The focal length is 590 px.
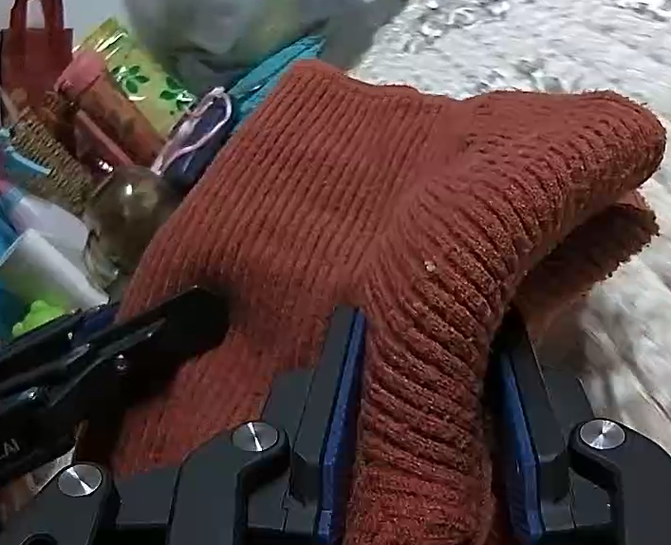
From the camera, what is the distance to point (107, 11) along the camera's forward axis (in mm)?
836

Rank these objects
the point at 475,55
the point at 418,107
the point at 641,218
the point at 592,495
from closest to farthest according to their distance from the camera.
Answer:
the point at 592,495
the point at 641,218
the point at 418,107
the point at 475,55

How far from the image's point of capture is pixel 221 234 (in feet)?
0.58

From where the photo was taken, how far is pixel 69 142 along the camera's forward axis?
2.406 feet

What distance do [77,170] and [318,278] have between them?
0.62 m

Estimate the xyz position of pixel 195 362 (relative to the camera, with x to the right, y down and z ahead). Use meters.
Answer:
(-0.044, 0.029, 0.182)

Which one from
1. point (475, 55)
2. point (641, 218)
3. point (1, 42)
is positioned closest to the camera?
point (641, 218)

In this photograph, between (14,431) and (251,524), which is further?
(14,431)

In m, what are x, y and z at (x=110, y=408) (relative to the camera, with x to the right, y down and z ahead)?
(-0.074, 0.046, 0.180)

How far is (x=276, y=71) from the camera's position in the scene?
0.74 meters

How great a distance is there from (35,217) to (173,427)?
1.583 ft

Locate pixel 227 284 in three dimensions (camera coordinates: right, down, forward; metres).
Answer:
(-0.033, 0.004, 0.178)

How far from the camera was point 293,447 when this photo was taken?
8.5 centimetres

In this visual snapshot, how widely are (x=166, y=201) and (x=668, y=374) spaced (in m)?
0.53

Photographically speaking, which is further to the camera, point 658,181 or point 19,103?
point 19,103

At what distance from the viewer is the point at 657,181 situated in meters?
0.23

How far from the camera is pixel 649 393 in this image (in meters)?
0.18

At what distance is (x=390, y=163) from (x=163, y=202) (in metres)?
0.49

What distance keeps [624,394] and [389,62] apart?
41.8 cm

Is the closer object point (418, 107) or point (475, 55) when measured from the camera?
point (418, 107)

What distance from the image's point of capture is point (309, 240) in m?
0.16

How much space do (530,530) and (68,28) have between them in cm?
93.8

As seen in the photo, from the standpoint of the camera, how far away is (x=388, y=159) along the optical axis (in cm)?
16.0
